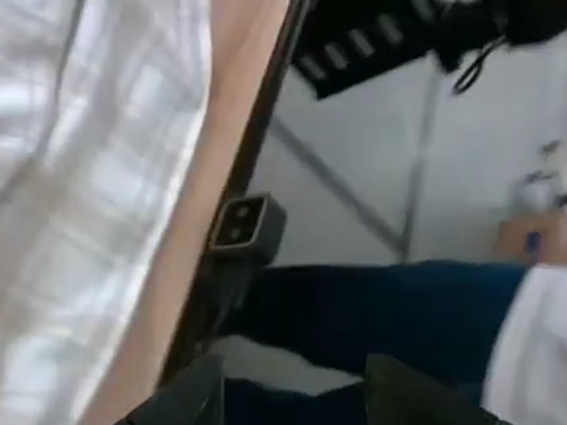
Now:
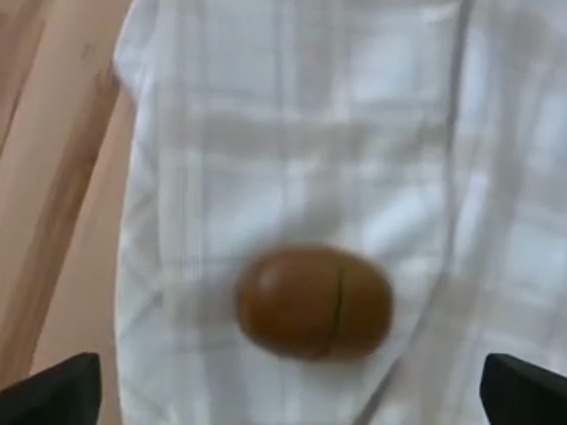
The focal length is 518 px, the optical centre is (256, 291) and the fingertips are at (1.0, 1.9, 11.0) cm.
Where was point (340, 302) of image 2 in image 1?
out of view
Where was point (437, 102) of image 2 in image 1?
[56, 27]
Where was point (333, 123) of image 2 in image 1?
out of view
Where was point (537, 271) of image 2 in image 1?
[116, 192]
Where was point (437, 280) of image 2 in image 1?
[27, 161]
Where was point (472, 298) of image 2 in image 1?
[59, 194]
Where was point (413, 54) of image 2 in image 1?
out of view
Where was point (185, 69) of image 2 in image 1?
out of view
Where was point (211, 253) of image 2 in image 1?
out of view
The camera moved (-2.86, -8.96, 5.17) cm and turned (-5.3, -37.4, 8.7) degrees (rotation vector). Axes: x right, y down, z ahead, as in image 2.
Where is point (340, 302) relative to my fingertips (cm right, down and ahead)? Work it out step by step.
Match in image 1: out of view, so can't triangulate
Depth ≈ 19.6 cm
Right of the camera = (x − centre x) × depth / focal length = (340 − 256) × 19.6 / 518 = 3.2 cm
Down from the camera = (y − centre y) × depth / focal length = (302 − 291) × 19.6 / 518 = 0.4 cm
Offset = (right, down, depth) − fingertips = (3.2, 0.4, 19.6) − (1.0, 1.9, 11.0) = (2.2, -1.5, 8.6) cm
Between the fingers? no
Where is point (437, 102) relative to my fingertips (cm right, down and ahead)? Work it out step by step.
Match in image 1: (56, 27)
Lens distortion: small
Without the rotation = (56, 27) rotated by (5.3, 37.4, -8.7) degrees = (363, -13)
Disparity in y = -13 − 102 = -115 px
Pixels from centre = -13 − 291 = -304 px
Depth = (focal length × move down − pixels from centre × move ahead) / disparity = (518 × (-8.96) − (-304) × 5.17) / (-115) = (-4641.28 − (-1571.68)) / (-115) = -3069.6 / (-115) = 26.7 cm
Right of the camera = (x − centre x) × depth / focal length = (437 − 256) × 26.7 / 518 = 9.3 cm
Down from the camera = (y − centre y) × depth / focal length = (102 − 291) × 26.7 / 518 = -9.7 cm
Offset = (right, down, depth) − fingertips = (9.3, -9.7, 26.7) − (1.0, 1.9, 11.0) = (8.3, -11.6, 15.7) cm
Between the fingers? no
